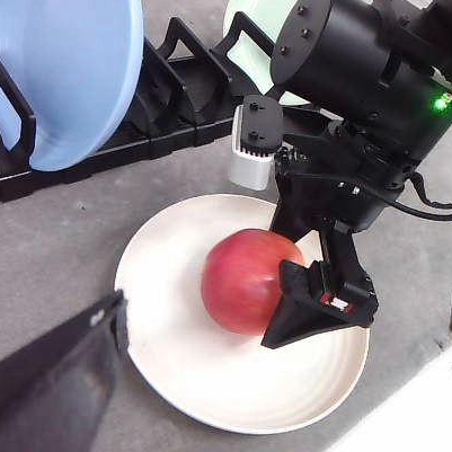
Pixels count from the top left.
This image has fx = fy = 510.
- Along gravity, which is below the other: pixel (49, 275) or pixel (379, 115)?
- pixel (49, 275)
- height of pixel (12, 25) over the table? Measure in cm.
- around 6.9 centimetres
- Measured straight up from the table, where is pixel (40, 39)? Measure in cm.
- around 7.3 centimetres
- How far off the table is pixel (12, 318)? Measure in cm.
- around 0.0 centimetres
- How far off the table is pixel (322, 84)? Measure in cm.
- around 22.2 centimetres
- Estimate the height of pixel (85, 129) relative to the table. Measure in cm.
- around 6.6 centimetres
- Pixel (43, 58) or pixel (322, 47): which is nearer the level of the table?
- pixel (43, 58)
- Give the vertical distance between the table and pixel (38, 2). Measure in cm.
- around 9.4 centimetres
